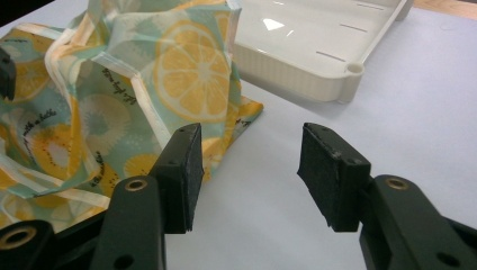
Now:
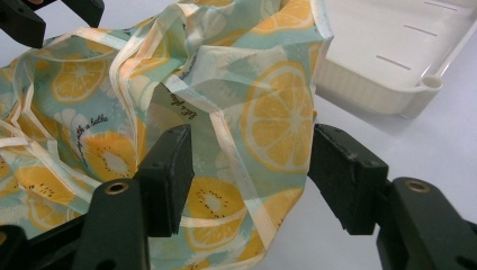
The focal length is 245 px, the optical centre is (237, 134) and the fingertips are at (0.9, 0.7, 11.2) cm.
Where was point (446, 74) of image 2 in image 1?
[369, 62]
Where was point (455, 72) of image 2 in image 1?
[379, 60]
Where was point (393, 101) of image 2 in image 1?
[326, 88]
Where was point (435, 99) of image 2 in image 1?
[363, 83]
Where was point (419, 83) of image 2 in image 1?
[345, 70]
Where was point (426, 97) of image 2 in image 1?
[353, 82]
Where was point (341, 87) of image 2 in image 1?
[283, 80]
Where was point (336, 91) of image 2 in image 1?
[281, 84]
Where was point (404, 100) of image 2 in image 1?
[335, 86]
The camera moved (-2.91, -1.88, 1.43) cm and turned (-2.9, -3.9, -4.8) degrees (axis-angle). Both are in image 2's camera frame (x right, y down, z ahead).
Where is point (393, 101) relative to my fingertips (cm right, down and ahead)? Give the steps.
Same point in image 1: (326, 88)
Lens distortion: small
Corrected for the turn = (326, 88) rotated by (2.9, 3.9, 4.8) degrees = (351, 82)
Parallax in x = 351 - 393 = -42 px
Pixels from centre = 351 - 237 = 114 px
Depth = (focal length * move right - pixels from centre * move ahead) / parallax = (245 * (-2.91) - 114 * 1.43) / (-42) = (-712.95 - 163.02) / (-42) = -875.97 / (-42) = 20.9 cm
Right of the camera = (x - centre x) * depth / focal length = (393 - 237) * 20.9 / 245 = 13.3 cm
Down from the camera = (y - centre y) * depth / focal length = (101 - 134) * 20.9 / 245 = -2.8 cm
From the fingertips = (right, down, depth) - fingertips = (13.3, -2.8, 20.9) - (0.9, 0.7, 11.2) = (12.4, -3.5, 9.7) cm
Would the fingertips close on that exact spot? no
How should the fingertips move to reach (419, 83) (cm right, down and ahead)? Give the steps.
Same point in image 1: (345, 70)
Lens distortion: small
Corrected for the turn = (345, 70) rotated by (2.9, 3.9, 4.8) degrees = (373, 65)
Parallax in x = 373 - 419 = -46 px
Pixels from centre = 373 - 237 = 136 px
Depth = (focal length * move right - pixels from centre * move ahead) / parallax = (245 * (-2.91) - 136 * 1.43) / (-46) = (-712.95 - 194.48) / (-46) = -907.43 / (-46) = 19.7 cm
Right of the camera = (x - centre x) * depth / focal length = (419 - 237) * 19.7 / 245 = 14.6 cm
Down from the camera = (y - centre y) * depth / focal length = (83 - 134) * 19.7 / 245 = -4.1 cm
From the fingertips = (right, down, depth) - fingertips = (14.6, -4.1, 19.7) - (0.9, 0.7, 11.2) = (13.7, -4.8, 8.5) cm
Would the fingertips close on that exact spot? no
